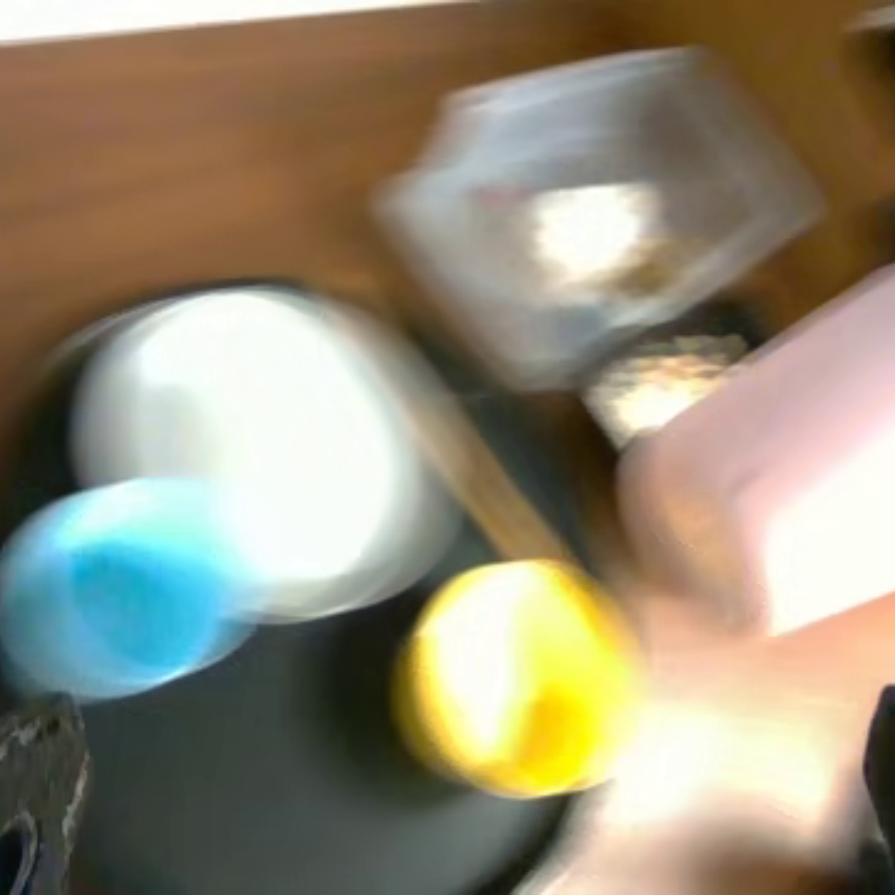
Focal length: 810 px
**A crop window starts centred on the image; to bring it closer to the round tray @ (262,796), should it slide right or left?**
left

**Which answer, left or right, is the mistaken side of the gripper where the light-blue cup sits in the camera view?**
right

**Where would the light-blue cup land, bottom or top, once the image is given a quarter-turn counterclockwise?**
bottom

